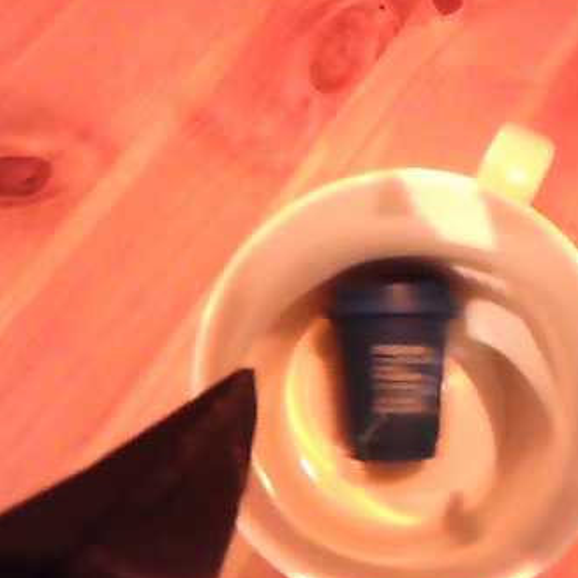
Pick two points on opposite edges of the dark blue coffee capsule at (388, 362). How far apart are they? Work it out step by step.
Physical size ≈ 2.7 cm
Endpoints: (336, 365), (444, 359)
Size in the image = √((444 - 336)² + (365 - 359)²) = 108 px
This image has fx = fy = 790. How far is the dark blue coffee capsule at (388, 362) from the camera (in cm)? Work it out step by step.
Distance from the camera = focal length · physical size / size in the image = 790 · 2.7 / 108 = 19.8 cm
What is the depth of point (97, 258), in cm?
23.5
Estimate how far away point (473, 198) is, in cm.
16.3
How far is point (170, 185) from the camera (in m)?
0.244
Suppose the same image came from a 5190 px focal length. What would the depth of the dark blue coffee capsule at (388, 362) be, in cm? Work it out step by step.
Distance from the camera = focal length · physical size / size in the image = 5190 · 2.7 / 108 = 129.8 cm
